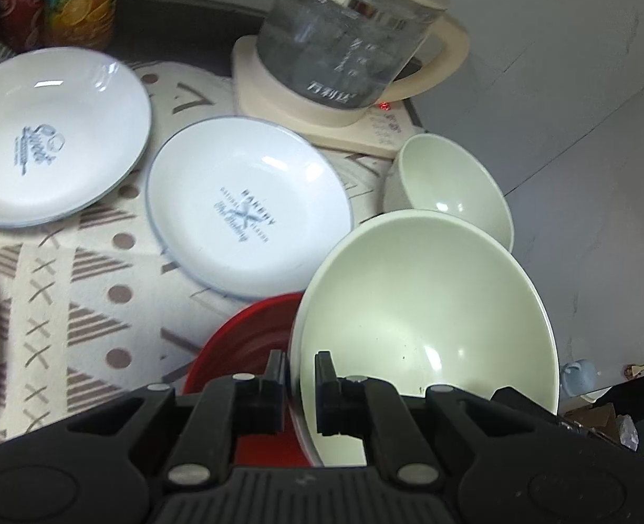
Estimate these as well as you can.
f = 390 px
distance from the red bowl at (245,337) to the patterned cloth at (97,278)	0.121 m.
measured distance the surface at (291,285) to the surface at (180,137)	0.151 m.
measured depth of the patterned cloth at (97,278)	0.245 m.
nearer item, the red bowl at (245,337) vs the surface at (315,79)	The red bowl at (245,337).
